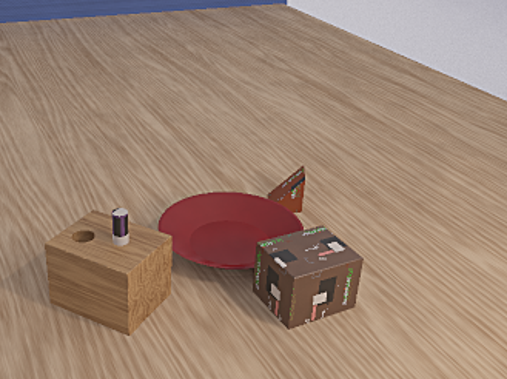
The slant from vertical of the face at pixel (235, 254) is 90 degrees.
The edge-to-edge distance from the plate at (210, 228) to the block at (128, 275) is 1.2 inches.
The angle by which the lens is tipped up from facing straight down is 62 degrees.
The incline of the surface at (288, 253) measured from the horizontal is 0 degrees.
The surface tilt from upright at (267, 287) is 0 degrees.
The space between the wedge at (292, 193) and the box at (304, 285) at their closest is 4.8 inches.
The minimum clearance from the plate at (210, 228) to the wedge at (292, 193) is 0.8 inches.
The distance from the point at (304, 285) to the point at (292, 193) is 8.3 inches.
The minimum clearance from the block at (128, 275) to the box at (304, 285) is 3.2 inches.
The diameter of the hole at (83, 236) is 0.8 inches.
